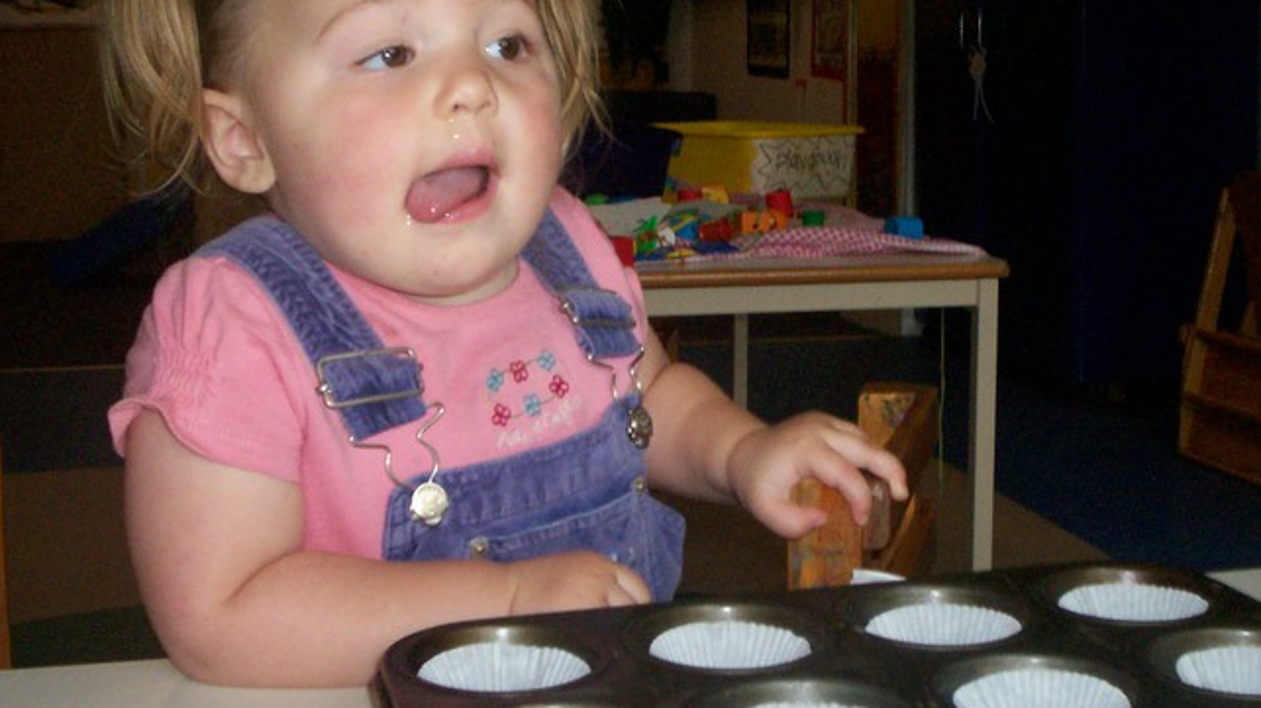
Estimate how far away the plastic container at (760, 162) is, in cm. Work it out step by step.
Opposite edges: (670, 157), (856, 164)
Physical span ≈ 29.5 cm
Span in pixels = √((856 − 670)² + (164 − 157)²) = 186 px
Focal length ≈ 1690 px
Depth = focal length × physical span ÷ span in pixels = 1690 × 29.5 ÷ 186 = 268.0 cm
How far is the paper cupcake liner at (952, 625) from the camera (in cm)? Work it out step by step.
Opposite edges: (869, 621), (1021, 629)
Physical span ≈ 5.6 cm
Span in pixels = √((1021 − 869)² + (629 − 621)²) = 152 px
Depth = focal length × physical span ÷ span in pixels = 1690 × 5.6 ÷ 152 = 62.3 cm
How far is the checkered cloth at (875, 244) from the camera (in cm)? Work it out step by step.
Opposite edges: (738, 245), (974, 245)
Physical span ≈ 32.2 cm
Span in pixels = 974 − 738 = 236 px
Depth = focal length × physical span ÷ span in pixels = 1690 × 32.2 ÷ 236 = 230.6 cm
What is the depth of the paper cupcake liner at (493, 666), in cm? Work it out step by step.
Opposite edges: (418, 669), (590, 668)
Physical span ≈ 6.0 cm
Span in pixels = √((590 − 418)² + (669 − 668)²) = 172 px
Depth = focal length × physical span ÷ span in pixels = 1690 × 6.0 ÷ 172 = 59.0 cm
